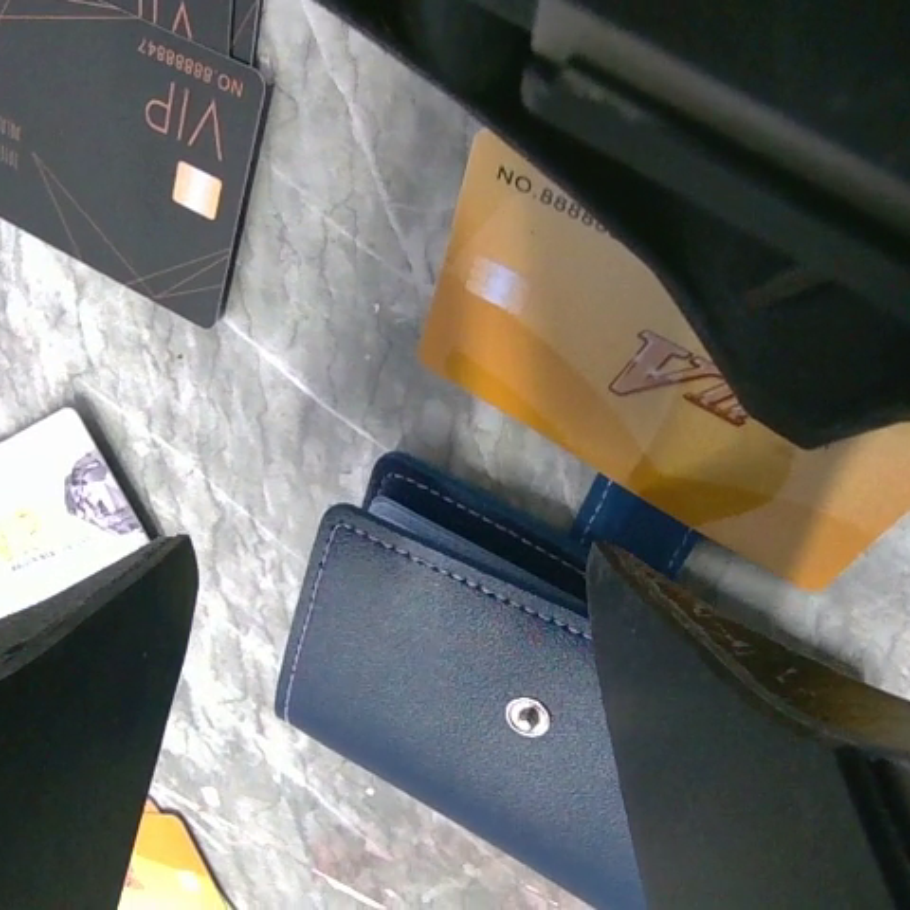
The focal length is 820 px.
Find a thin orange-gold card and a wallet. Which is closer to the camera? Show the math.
Thin orange-gold card: at (562, 336), depth ≈ 13.8 cm
Wallet: at (438, 677), depth ≈ 16.6 cm
Depths: 13.8 < 16.6
Answer: thin orange-gold card
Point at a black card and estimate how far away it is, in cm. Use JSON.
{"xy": [91, 118], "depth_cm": 16.9}
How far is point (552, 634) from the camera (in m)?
0.15
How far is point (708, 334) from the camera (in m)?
0.11
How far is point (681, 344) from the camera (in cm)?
13.0
